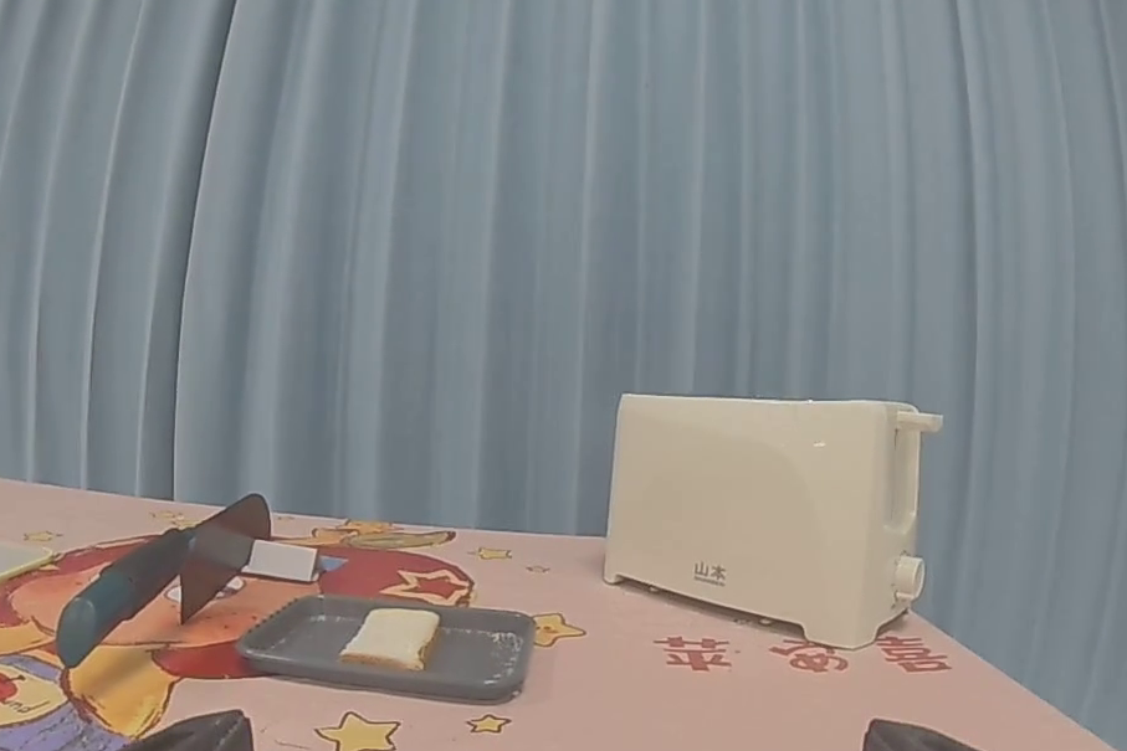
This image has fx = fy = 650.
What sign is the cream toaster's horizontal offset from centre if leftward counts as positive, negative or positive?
negative
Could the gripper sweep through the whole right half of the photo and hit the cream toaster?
yes
